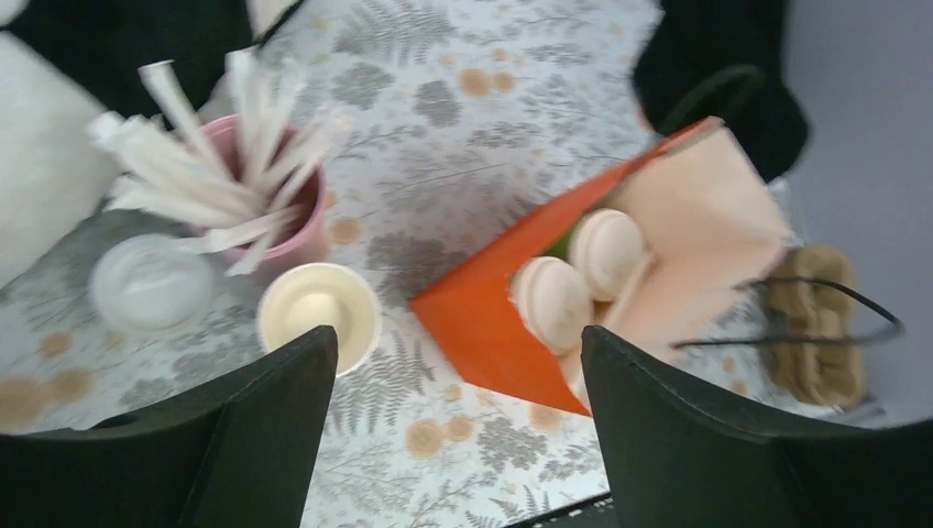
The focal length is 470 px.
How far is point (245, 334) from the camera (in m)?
0.467
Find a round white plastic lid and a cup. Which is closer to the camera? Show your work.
Round white plastic lid: at (150, 277), depth ≈ 41.9 cm
Cup: at (319, 296), depth ≈ 37.1 cm
Compare the depths: 37.1 < 41.9
Answer: cup
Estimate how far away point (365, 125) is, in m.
0.537
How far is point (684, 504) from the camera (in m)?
0.078
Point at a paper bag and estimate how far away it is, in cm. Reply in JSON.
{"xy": [691, 191], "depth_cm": 39.6}
